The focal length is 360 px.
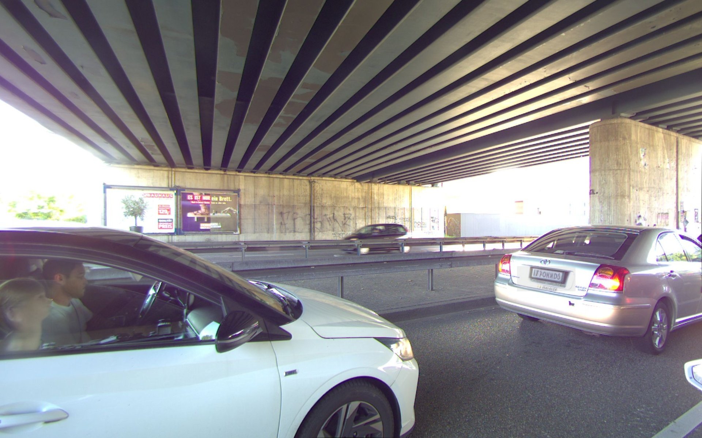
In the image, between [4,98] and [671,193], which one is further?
[671,193]

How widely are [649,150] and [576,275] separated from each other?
12.6 m

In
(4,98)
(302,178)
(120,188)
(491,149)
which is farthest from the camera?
(302,178)

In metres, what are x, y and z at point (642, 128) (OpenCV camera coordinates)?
(10.29, -3.19, 12.81)

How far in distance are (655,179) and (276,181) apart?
21198mm

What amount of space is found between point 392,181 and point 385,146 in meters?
13.2

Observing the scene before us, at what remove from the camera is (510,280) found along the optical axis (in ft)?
15.7

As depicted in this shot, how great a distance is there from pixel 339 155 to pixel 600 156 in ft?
46.4

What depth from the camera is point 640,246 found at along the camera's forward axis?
14.3ft

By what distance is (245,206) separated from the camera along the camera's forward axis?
988 inches

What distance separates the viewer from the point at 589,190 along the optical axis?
1263 centimetres

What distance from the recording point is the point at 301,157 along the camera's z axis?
2367 cm

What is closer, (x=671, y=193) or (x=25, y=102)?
(x=25, y=102)

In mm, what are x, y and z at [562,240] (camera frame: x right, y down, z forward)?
(2703, 235, 4660)

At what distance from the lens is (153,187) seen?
22.2m

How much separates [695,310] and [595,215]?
8.50 metres

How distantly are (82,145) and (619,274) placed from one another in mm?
21976

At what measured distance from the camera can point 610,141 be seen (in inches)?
478

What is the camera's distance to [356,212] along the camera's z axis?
2965 cm

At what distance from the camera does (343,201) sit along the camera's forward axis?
29.0 meters

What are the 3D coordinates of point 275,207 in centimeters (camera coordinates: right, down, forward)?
(-566, -100, 2618)

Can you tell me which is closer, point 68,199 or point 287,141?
point 287,141

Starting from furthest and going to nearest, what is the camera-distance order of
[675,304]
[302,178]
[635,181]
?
[302,178], [635,181], [675,304]
